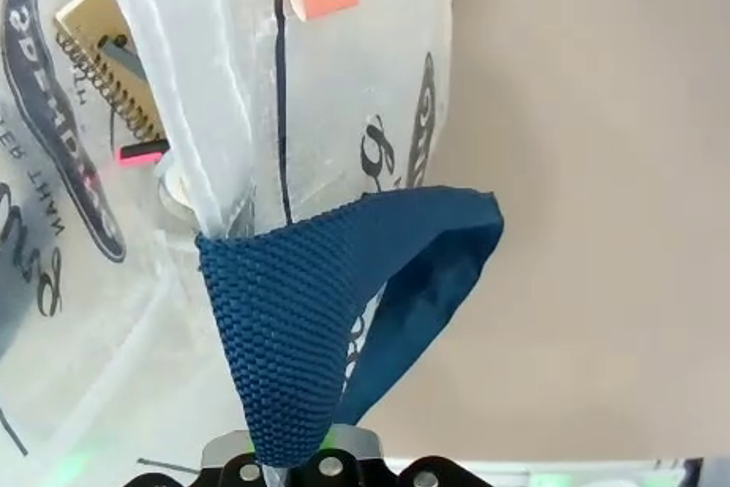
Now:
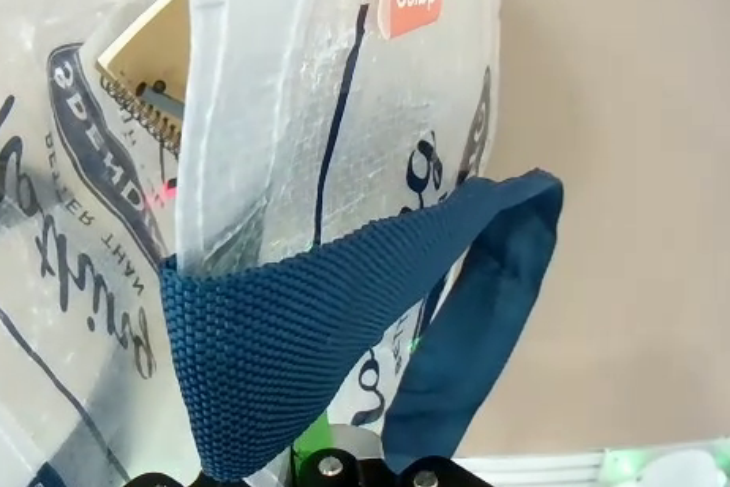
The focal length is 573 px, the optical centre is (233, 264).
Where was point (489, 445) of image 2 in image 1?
[410, 447]
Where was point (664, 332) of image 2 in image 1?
[595, 345]
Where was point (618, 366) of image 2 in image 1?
[546, 375]
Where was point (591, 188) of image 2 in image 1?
[530, 189]
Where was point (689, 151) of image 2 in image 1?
[631, 161]
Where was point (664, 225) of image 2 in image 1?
[601, 234]
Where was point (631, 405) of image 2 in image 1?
[557, 418]
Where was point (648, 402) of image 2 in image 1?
[576, 416]
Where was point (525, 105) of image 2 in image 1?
[469, 99]
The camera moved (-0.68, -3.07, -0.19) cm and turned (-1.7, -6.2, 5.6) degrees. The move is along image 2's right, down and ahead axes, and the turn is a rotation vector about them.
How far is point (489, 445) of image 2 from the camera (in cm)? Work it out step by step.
Same point in image 1: (410, 447)
Lens distortion: too large to triangulate
Estimated depth ≈ 44.9 cm
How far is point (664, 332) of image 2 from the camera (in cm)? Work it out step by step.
Same point in image 1: (595, 345)
Lens distortion: too large to triangulate
Estimated depth ≈ 34.7 cm
